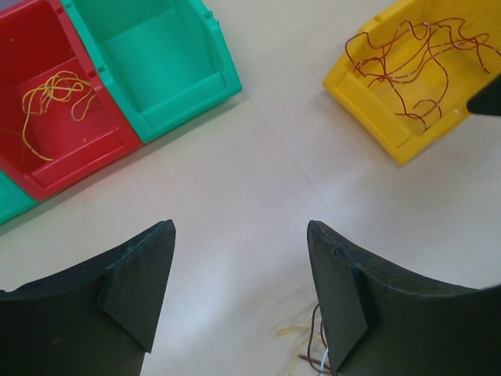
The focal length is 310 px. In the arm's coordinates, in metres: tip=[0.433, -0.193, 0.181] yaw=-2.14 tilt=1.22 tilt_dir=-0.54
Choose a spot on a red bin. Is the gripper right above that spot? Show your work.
Red bin: pixel (41, 45)
Going straight down, the gripper lands at: (258, 262)
Error right in the picture: about -0.241 m
Error up in the picture: about 0.238 m
Picture right, in the arm's axes = (cos(yaw), sin(yaw)) = (cos(-2.14), sin(-2.14)) = (-0.539, -0.842)
Picture up, in the arm's axes = (-sin(yaw), cos(yaw)) = (0.842, -0.539)
Move = error right * picture right + error up * picture up = -0.241 * (-0.539, -0.842) + 0.238 * (0.842, -0.539) = (0.330, 0.075) m
New position = tip + move = (0.433, -0.193) + (0.330, 0.075) = (0.763, -0.118) m
Distance to move = sqrt(0.330^2 + 0.075^2) = 0.338 m
Lined up (within 0.02 m)? 0.338 >= 0.02, so no
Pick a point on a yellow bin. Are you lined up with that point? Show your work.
Yellow bin: pixel (462, 66)
Going straight down, the gripper lands at: (258, 262)
Error right in the picture: about 0.234 m
Error up in the picture: about 0.213 m
Picture right, in the arm's axes = (cos(yaw), sin(yaw)) = (cos(-2.14), sin(-2.14)) = (-0.539, -0.842)
Picture up, in the arm's axes = (-sin(yaw), cos(yaw)) = (0.842, -0.539)
Move = error right * picture right + error up * picture up = 0.234 * (-0.539, -0.842) + 0.213 * (0.842, -0.539) = (0.053, -0.312) m
New position = tip + move = (0.433, -0.193) + (0.053, -0.312) = (0.486, -0.505) m
Distance to move = sqrt(0.053^2 + (-0.312)^2) = 0.316 m
Lined up (within 0.02 m)? 0.316 >= 0.02, so no
